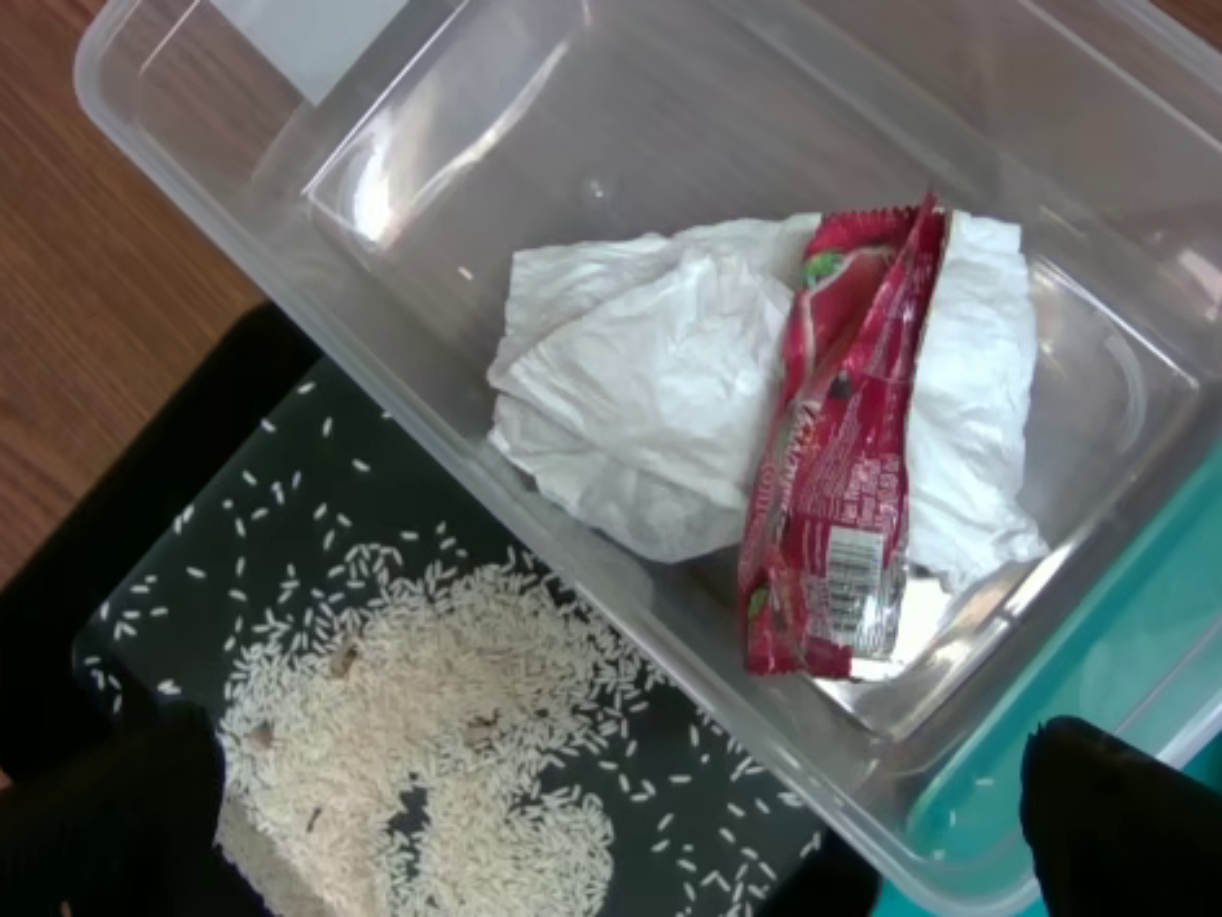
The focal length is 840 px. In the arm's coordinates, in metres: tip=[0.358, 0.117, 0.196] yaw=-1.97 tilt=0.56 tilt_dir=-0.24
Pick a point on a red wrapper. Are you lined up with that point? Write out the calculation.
Red wrapper: pixel (822, 576)
Going straight down, the gripper lands at: (665, 641)
Gap right in the picture: about 0.042 m
Gap up in the picture: about 0.014 m
Picture right, in the arm's axes = (cos(yaw), sin(yaw)) = (cos(-1.97), sin(-1.97)) = (-0.389, -0.921)
Picture up, in the arm's axes = (-sin(yaw), cos(yaw)) = (0.921, -0.389)
Move = gap right * picture right + gap up * picture up = 0.042 * (-0.389, -0.921) + 0.014 * (0.921, -0.389) = (-0.003, -0.044) m
Goal = tip + move = (0.358, 0.117) + (-0.003, -0.044) = (0.355, 0.073) m
Distance to move = sqrt((-0.003)^2 + (-0.044)^2) = 0.044 m
Lined up (within 0.02 m)? 0.044 >= 0.02, so no
